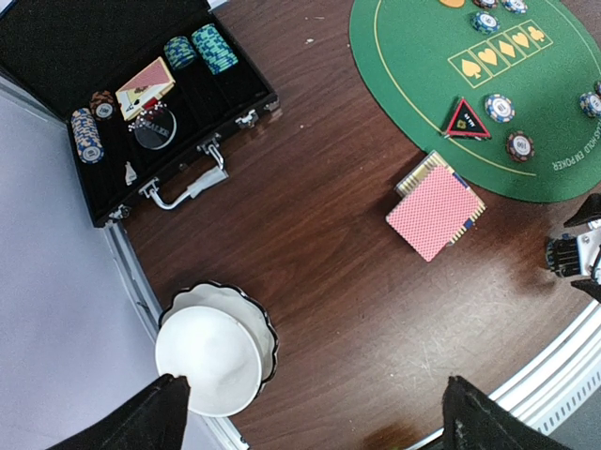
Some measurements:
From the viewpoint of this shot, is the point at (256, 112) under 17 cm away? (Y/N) N
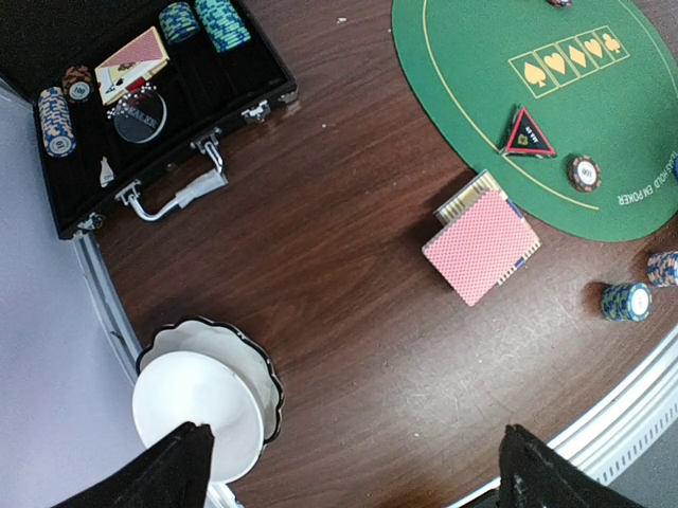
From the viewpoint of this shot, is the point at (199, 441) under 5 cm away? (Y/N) N
